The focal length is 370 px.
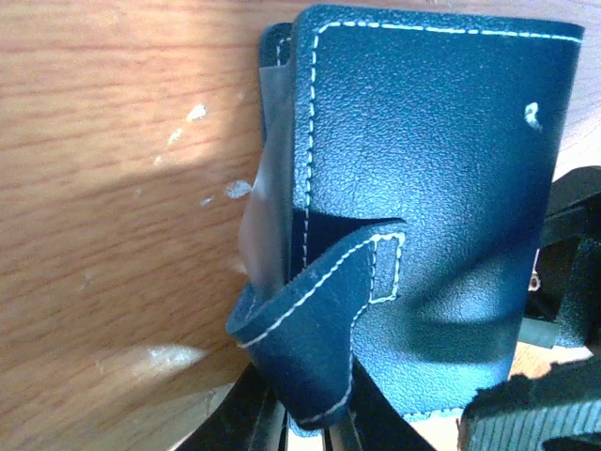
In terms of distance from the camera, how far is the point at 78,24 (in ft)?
0.193

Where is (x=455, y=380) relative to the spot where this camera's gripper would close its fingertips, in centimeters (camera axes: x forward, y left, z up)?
(0.2, -4.1, -0.6)

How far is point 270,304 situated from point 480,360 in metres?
0.069

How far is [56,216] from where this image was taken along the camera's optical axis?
0.062 metres

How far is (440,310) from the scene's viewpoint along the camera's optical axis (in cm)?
8.8

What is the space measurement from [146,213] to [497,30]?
0.262 feet

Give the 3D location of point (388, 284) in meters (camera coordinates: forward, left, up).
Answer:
(0.082, -0.020, -0.013)

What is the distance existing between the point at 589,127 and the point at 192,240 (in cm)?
24.6

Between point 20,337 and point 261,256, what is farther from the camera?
point 261,256

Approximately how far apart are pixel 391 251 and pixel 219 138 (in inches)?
1.73

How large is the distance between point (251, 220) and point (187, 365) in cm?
3.6

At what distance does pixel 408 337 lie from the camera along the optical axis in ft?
0.289

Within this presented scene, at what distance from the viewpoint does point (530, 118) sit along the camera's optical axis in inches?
3.20

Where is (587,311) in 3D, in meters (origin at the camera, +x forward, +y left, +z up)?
(0.125, -0.100, -0.029)

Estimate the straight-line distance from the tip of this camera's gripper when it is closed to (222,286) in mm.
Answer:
30

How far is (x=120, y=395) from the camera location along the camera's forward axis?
75 millimetres

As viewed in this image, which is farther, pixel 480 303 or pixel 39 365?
pixel 480 303

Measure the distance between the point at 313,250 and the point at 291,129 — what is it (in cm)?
2.5

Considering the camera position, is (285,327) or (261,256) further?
(261,256)

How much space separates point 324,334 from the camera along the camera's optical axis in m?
0.066

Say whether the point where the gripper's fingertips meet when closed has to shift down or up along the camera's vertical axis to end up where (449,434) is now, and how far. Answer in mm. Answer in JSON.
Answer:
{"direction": "down", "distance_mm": 64}

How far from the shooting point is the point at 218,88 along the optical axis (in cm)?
7.5

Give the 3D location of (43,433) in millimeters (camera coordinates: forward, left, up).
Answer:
(67, 47, -38)

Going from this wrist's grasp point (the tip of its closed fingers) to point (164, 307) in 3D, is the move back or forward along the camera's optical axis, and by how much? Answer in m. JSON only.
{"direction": "back", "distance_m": 0.018}

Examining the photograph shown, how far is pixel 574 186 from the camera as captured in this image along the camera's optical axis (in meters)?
0.118
